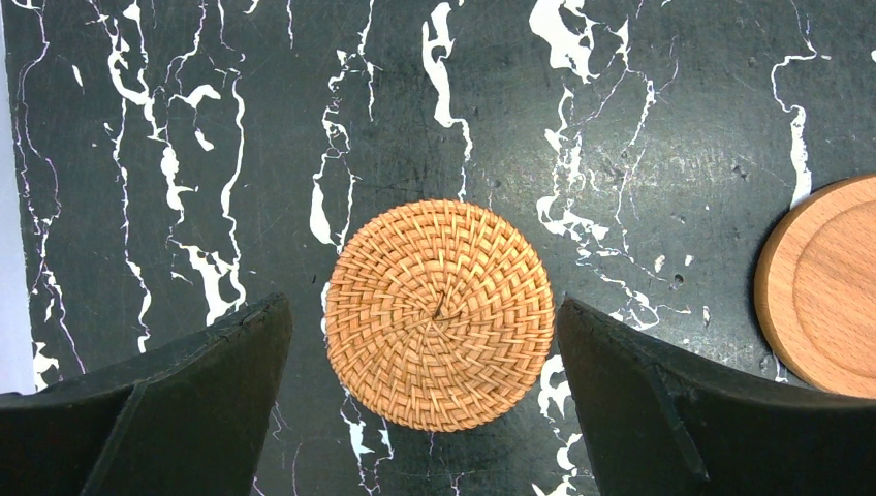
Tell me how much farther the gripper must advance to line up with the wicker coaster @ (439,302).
0.021 metres
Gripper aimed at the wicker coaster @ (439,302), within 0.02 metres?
no
